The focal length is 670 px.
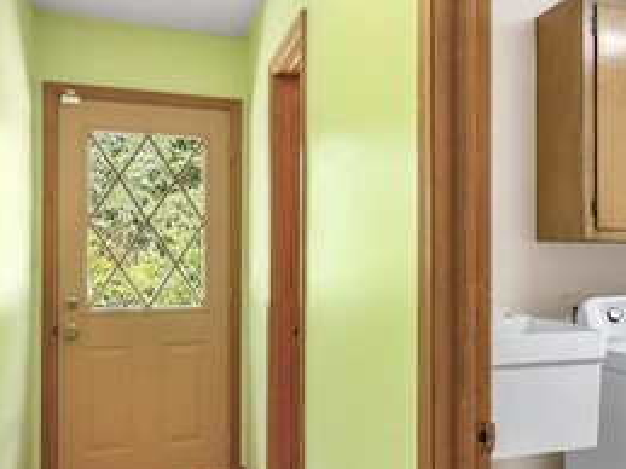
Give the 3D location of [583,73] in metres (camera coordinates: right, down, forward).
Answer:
(0.94, -0.56, 2.18)

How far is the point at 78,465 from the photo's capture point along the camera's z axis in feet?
12.2

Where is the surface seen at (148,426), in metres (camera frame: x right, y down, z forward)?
(-0.81, 1.02, 3.78)

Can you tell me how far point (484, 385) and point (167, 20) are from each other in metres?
3.02

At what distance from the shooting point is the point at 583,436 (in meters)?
1.81

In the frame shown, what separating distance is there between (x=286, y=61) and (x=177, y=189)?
51.0 inches

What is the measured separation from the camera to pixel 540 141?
2.42 metres

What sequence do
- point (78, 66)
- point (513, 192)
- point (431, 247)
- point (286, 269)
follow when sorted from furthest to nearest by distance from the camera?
point (78, 66), point (286, 269), point (513, 192), point (431, 247)

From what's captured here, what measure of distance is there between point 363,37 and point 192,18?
2171 millimetres

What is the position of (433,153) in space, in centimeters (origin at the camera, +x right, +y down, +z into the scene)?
(24, -16, 128)

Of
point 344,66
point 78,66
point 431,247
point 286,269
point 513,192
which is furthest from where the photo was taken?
point 78,66

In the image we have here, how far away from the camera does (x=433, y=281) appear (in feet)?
4.17

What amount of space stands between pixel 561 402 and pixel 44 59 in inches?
121

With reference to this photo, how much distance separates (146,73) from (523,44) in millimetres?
2120

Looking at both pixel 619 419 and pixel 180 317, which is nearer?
pixel 619 419

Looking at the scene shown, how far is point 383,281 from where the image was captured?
157cm

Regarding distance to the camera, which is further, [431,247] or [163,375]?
[163,375]

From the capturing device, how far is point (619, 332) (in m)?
2.22

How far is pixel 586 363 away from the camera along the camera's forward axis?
180 cm

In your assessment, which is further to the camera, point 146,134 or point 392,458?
point 146,134

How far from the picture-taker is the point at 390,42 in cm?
151

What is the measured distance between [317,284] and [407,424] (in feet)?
2.74

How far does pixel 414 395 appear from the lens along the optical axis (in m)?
1.35
